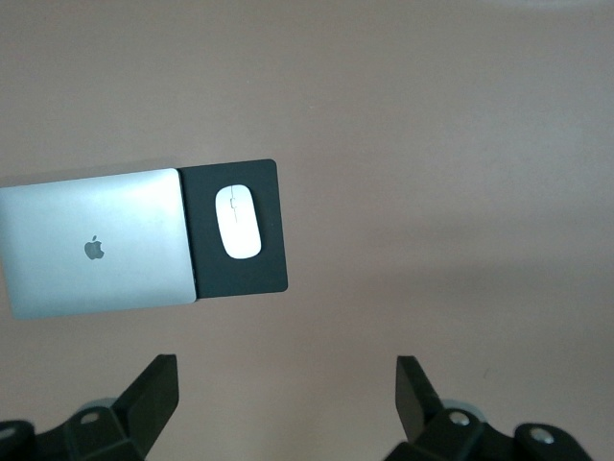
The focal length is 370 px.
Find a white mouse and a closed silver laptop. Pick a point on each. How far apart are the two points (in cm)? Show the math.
White mouse: pixel (236, 222), depth ≈ 56.8 cm
Closed silver laptop: pixel (96, 246), depth ≈ 57.9 cm
Offset across the image ≈ 22.6 cm
Depth offset = 57.9 − 56.8 = 1.1 cm
Distance = √(offset across the image² + depth offset²) = √(22.6² + 1.1²) = 22.6 cm
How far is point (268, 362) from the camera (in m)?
0.605
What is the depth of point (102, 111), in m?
0.569
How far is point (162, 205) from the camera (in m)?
0.570
